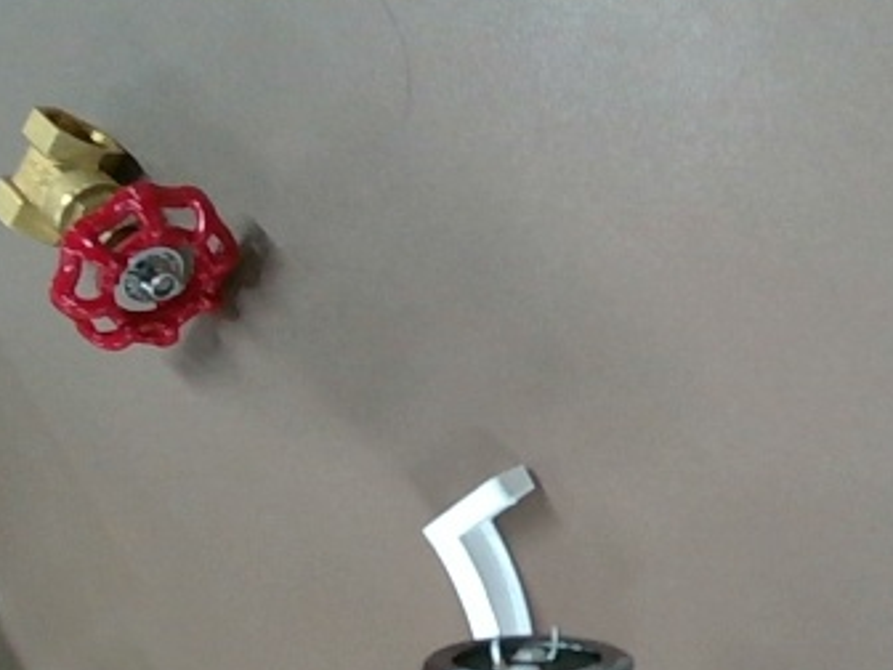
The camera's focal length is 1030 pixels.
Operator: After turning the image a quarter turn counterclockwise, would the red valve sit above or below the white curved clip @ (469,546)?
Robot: Below
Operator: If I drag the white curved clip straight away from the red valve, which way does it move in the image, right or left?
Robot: Right
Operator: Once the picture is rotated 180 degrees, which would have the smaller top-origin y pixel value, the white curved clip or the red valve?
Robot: The white curved clip
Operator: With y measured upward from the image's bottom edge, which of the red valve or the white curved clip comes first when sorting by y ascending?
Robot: The white curved clip
